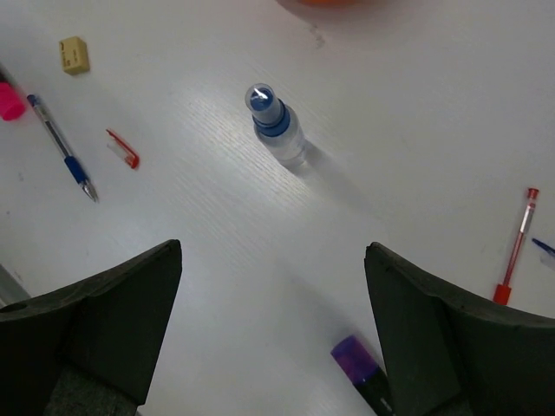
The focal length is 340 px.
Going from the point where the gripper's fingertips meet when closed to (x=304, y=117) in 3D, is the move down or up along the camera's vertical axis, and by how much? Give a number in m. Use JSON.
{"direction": "up", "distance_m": 0.101}

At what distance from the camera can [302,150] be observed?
0.297m

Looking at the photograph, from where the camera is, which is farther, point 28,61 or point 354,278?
point 28,61

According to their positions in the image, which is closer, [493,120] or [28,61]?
[493,120]

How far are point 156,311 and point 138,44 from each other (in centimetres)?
32.0

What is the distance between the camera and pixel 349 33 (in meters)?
0.314

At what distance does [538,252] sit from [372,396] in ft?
0.599

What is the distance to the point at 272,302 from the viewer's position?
31.1 cm

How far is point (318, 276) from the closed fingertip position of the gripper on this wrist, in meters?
0.167

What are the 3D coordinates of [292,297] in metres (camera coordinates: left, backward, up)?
(-0.007, -0.308, -0.083)

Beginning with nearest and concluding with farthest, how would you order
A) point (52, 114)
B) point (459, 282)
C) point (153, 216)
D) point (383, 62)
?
point (459, 282), point (383, 62), point (153, 216), point (52, 114)

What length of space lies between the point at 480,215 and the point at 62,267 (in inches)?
15.86

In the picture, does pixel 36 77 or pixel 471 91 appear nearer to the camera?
pixel 471 91

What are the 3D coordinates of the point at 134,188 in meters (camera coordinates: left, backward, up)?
(0.149, -0.337, 0.017)

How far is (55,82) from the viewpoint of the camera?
1.172 feet

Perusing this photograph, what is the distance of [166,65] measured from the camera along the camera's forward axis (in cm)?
34.0

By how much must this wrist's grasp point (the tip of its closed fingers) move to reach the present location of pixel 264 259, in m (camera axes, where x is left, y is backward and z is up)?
(0.013, -0.165, -0.031)

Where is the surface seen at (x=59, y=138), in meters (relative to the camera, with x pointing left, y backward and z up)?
(0.236, -0.352, 0.071)

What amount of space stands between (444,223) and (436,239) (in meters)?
0.016

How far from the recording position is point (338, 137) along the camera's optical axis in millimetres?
310

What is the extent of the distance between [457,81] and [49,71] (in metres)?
0.409

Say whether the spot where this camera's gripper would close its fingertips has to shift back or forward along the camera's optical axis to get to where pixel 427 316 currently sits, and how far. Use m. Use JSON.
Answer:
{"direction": "back", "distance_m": 0.066}

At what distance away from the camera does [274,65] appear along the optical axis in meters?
0.323

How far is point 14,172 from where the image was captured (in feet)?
1.179

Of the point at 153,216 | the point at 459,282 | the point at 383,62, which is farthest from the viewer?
the point at 153,216

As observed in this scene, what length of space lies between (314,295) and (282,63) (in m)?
0.217

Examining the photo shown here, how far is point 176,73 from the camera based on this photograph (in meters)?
0.337
